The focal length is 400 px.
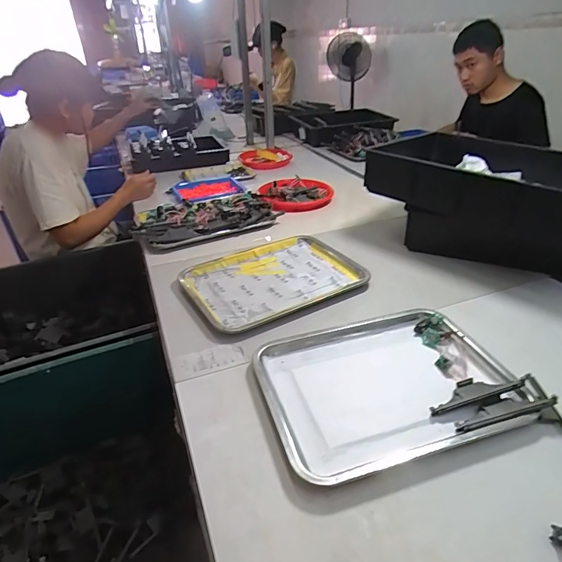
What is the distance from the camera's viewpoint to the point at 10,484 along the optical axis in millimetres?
802

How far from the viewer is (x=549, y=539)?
412 mm

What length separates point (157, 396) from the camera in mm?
806

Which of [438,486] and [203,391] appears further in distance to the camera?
[203,391]

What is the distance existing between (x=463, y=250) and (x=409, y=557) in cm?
68.5

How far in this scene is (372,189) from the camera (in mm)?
980

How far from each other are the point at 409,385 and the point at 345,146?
4.591ft

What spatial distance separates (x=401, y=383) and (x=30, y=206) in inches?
42.43

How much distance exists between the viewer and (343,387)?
23.68 inches

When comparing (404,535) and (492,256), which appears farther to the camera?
(492,256)

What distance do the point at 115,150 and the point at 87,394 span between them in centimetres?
201.0

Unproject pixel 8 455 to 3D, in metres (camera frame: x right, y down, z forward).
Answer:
(-0.521, 0.334, 0.764)

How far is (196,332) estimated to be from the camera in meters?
0.725

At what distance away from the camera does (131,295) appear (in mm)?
1262

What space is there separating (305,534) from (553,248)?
774mm

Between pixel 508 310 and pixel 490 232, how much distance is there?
18.9cm

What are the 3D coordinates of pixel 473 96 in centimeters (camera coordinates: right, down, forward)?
(83.5, -80.0, 173.1)

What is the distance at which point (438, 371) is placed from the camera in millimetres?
613

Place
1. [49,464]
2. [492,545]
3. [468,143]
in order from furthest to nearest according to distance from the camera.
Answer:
[468,143] → [49,464] → [492,545]

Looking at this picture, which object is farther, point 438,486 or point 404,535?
point 438,486

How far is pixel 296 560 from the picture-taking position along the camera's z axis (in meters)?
0.394

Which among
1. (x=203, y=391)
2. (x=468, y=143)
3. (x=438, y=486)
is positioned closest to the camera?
(x=438, y=486)

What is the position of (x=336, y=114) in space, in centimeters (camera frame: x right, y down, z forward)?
(29.3, -88.8, 212.7)
